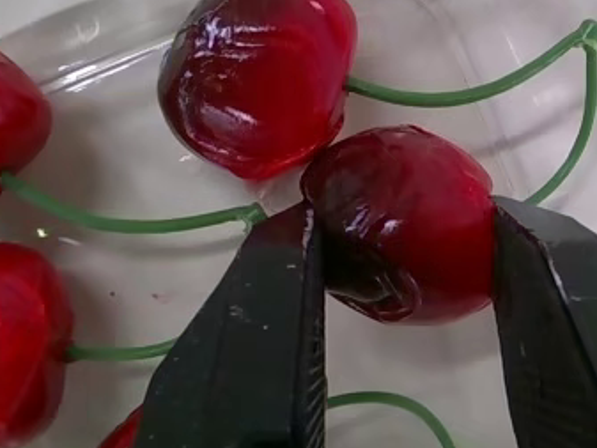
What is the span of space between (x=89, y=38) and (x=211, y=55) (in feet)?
0.12

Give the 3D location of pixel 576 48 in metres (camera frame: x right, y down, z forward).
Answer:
(0.049, -0.031, 0.117)

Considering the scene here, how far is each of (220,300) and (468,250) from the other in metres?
0.04

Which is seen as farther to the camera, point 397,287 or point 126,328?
point 126,328

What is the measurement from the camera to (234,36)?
9.5cm

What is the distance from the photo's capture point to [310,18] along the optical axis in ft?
0.31

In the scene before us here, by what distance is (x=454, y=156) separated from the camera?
9.8 centimetres

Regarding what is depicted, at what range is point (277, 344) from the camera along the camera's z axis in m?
0.07

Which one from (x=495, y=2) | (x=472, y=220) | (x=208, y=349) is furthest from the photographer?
(x=495, y=2)

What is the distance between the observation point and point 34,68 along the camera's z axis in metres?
0.12

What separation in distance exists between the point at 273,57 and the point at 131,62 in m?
0.04

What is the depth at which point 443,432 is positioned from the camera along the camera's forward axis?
0.12 meters

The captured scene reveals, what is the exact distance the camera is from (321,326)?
8.6 cm

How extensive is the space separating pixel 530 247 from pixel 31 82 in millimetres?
80

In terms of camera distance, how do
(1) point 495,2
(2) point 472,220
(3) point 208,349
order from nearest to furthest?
1. (3) point 208,349
2. (2) point 472,220
3. (1) point 495,2

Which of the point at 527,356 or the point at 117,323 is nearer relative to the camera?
the point at 527,356

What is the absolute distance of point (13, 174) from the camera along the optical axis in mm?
111

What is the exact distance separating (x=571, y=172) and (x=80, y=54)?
0.09 metres

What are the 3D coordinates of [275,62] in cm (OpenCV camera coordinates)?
(-0.3, -2.2, 9.5)

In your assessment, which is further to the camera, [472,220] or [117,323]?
[117,323]

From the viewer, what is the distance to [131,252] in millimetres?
122

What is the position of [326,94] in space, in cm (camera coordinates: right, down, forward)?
(0.4, -1.8, 9.8)
